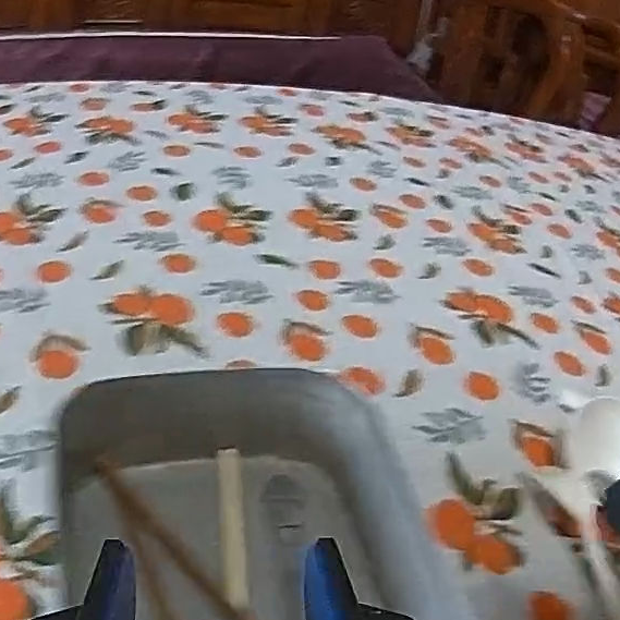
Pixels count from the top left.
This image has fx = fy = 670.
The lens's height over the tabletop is 23.5 cm.
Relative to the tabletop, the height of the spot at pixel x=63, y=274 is 0.0 cm.
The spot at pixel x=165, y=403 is 4.0 cm above the tabletop.
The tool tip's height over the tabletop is 11.7 cm.
